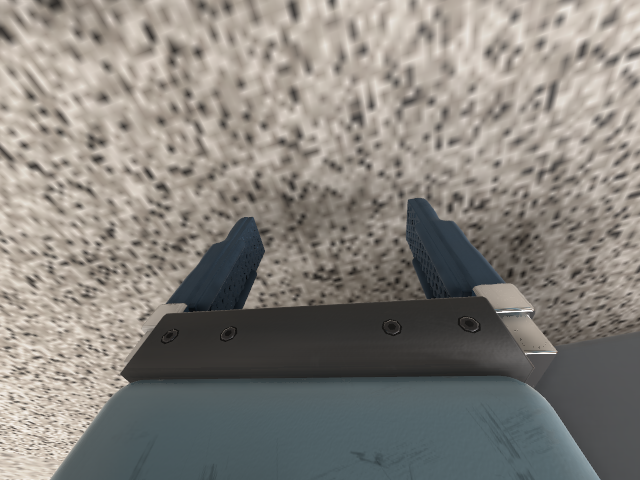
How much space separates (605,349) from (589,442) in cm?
4.2

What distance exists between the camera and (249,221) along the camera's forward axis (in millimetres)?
146

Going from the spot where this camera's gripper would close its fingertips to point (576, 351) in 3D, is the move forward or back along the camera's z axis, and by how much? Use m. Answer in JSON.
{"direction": "back", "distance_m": 0.050}

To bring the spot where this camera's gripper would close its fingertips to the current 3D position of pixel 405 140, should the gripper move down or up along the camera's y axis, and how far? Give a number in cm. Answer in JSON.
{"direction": "up", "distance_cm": 5.7}

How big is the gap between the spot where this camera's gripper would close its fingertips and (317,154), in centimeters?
5.0

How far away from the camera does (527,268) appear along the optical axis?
0.22m

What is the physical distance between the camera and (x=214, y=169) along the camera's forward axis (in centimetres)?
16.1

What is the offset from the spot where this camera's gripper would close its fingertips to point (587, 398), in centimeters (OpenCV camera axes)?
(9.6, 6.9, -6.3)

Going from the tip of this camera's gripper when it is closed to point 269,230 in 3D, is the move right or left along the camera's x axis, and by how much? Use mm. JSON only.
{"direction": "left", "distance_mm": 47}

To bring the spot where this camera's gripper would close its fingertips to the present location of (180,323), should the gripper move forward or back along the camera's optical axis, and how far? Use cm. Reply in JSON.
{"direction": "back", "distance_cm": 8.3}

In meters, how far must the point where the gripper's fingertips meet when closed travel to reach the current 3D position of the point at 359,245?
0.05

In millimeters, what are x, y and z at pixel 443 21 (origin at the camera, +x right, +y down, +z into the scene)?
(65, -114, 124)

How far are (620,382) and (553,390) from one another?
23 mm

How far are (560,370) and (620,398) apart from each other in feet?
0.05

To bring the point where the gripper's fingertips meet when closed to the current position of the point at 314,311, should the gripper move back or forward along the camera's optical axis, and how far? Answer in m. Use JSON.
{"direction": "back", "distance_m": 0.087}

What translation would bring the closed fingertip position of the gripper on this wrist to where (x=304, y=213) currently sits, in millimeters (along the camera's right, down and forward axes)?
(-18, -12, 28)

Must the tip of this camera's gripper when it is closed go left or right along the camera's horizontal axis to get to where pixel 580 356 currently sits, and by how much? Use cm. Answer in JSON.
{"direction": "right", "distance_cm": 10.5}

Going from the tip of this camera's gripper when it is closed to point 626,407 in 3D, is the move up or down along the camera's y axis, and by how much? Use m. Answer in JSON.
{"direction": "down", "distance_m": 0.069}

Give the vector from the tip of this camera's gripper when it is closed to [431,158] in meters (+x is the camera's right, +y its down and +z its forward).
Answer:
(0.070, -0.047, 0.008)

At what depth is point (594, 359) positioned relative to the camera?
0.10m
